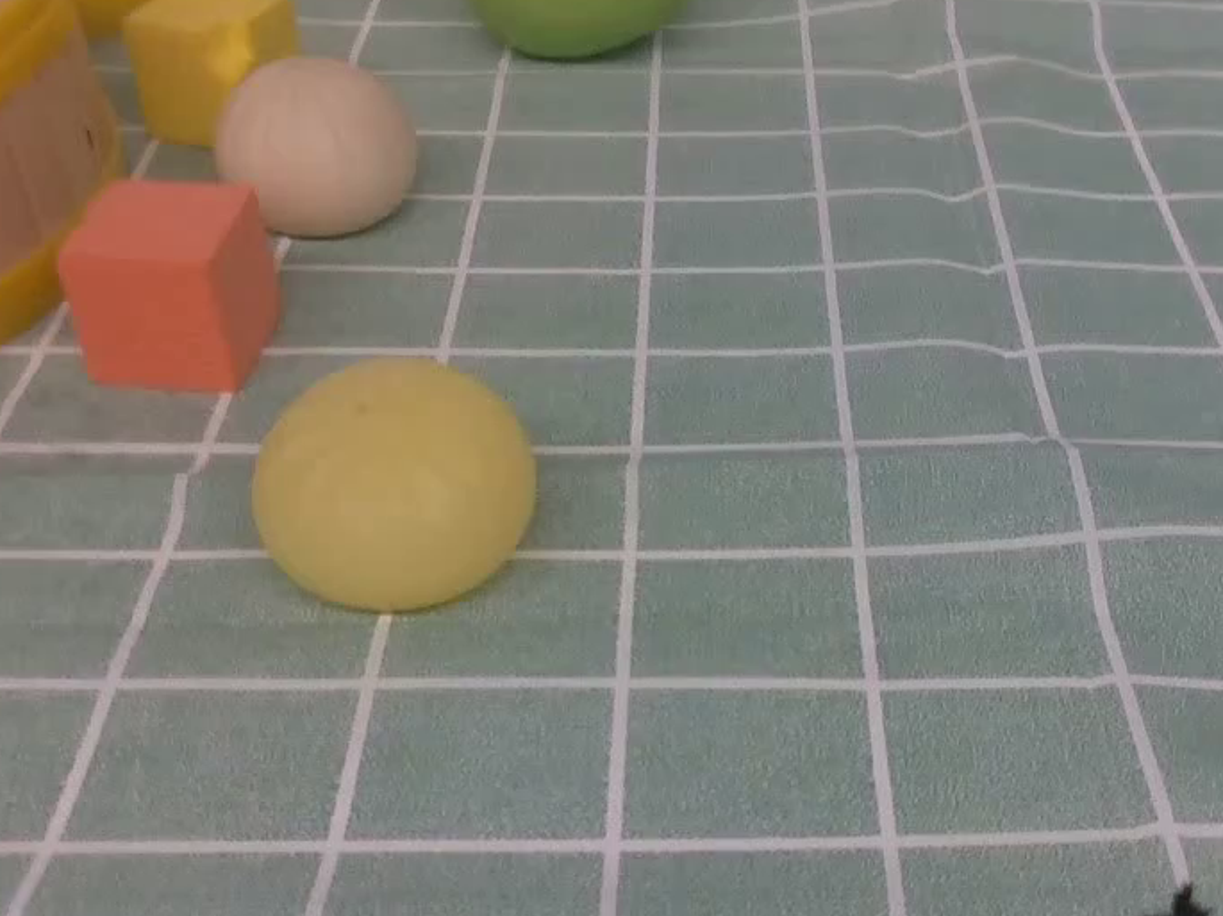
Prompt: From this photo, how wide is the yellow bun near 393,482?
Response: Side to side, the width of the yellow bun near 393,482 is about 5.5 centimetres.

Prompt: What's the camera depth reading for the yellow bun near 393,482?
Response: From the lens, the yellow bun near 393,482 is about 30.3 centimetres away.

